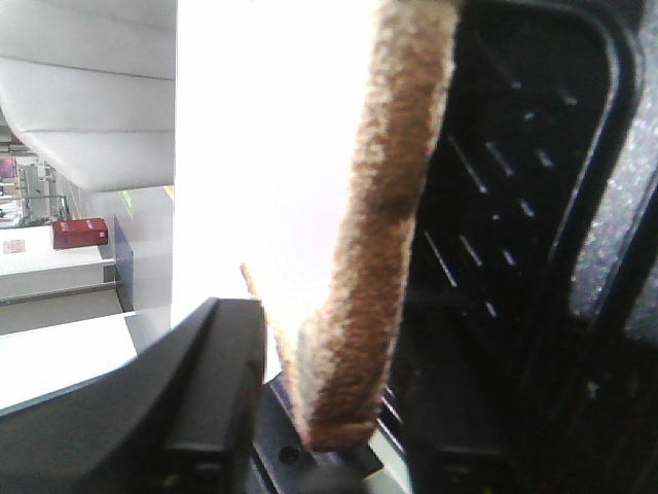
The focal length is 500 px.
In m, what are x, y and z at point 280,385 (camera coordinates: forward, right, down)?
(0.192, -0.019, 0.061)

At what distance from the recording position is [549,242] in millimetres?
103

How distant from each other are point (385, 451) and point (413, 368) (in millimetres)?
78

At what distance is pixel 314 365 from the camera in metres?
0.087

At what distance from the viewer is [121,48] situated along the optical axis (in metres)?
1.121

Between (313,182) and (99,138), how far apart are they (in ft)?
3.914

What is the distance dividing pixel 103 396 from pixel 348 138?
0.053 metres

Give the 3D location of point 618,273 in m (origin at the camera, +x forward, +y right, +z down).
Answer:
(0.092, 0.052, 0.009)

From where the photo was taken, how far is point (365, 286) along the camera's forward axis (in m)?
0.079

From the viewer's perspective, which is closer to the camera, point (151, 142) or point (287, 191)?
point (287, 191)

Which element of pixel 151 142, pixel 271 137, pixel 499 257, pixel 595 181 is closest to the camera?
pixel 595 181

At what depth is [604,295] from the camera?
9.4 cm

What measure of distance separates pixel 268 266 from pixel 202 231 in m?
0.394

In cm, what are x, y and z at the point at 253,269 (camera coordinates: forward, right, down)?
(15.9, -2.4, 1.4)

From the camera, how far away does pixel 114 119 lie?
1.174 m

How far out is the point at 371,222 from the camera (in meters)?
0.075

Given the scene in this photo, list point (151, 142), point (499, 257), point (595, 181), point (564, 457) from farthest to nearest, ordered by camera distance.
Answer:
point (151, 142)
point (499, 257)
point (595, 181)
point (564, 457)

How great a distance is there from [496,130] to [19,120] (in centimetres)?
123.6

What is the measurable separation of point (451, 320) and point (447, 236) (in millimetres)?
29

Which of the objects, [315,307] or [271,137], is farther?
[271,137]

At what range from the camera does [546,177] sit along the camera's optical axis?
102 mm

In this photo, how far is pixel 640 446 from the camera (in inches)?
3.67

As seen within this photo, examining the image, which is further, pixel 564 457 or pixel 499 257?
pixel 499 257
